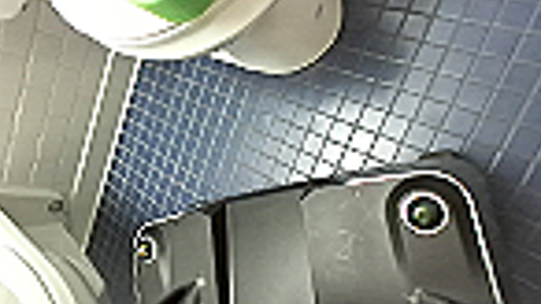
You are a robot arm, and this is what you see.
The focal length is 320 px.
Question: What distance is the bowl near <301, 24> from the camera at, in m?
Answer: Roughly 0.680m.

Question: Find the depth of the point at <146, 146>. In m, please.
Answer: Roughly 1.095m.

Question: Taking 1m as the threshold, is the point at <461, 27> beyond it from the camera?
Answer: No.

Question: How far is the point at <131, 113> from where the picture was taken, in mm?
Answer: Roughly 1134mm.

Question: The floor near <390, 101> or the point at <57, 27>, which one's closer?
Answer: The floor near <390, 101>.

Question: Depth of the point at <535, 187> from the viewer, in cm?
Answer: Roughly 61.6cm.

